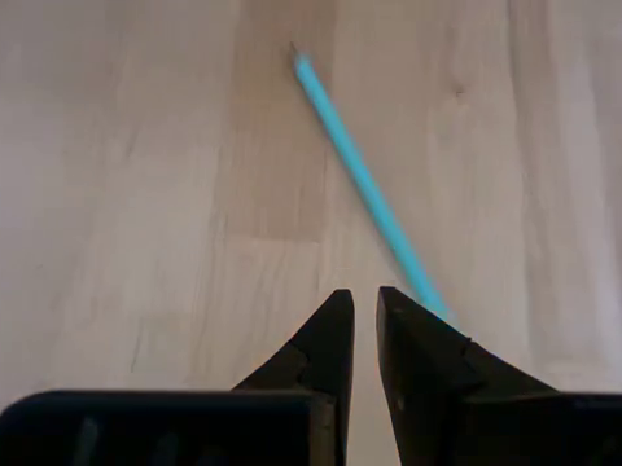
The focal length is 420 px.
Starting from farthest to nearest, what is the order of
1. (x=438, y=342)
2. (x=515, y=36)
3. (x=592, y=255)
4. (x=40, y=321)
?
(x=515, y=36) > (x=592, y=255) > (x=40, y=321) > (x=438, y=342)

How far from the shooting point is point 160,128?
0.597ft

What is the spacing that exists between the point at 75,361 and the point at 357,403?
10.5cm

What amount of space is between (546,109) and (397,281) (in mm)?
130

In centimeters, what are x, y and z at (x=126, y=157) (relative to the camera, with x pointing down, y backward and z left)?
(-3.2, -17.6, 7.7)

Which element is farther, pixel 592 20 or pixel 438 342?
pixel 592 20

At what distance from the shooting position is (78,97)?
0.180 m

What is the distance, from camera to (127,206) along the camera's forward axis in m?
0.170

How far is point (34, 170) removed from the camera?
6.63 inches

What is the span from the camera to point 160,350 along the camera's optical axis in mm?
157

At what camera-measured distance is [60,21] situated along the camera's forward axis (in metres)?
0.189

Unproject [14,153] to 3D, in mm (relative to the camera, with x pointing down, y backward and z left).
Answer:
(-32, -169, 119)

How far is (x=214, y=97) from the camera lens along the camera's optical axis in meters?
0.190

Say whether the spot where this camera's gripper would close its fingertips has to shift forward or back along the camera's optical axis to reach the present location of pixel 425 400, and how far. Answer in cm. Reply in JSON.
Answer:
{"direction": "back", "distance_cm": 5.3}

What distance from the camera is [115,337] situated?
156 millimetres

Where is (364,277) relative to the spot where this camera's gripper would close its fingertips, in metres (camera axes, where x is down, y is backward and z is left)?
(-0.001, -0.069, -0.011)

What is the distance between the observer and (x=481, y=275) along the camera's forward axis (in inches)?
7.35

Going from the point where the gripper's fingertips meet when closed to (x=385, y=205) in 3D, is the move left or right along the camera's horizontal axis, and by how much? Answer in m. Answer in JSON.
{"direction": "right", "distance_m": 0.021}

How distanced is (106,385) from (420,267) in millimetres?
132

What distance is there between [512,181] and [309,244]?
107 mm

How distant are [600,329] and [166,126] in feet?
0.709

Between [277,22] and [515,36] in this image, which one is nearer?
[277,22]

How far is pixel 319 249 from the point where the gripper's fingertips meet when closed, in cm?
7.1

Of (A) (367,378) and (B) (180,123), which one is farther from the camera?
(B) (180,123)

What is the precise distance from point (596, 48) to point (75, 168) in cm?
28.3

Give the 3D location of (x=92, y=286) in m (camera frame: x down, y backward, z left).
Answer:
(0.020, -0.159, 0.083)

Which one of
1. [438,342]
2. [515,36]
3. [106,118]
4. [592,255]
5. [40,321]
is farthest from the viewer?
[515,36]
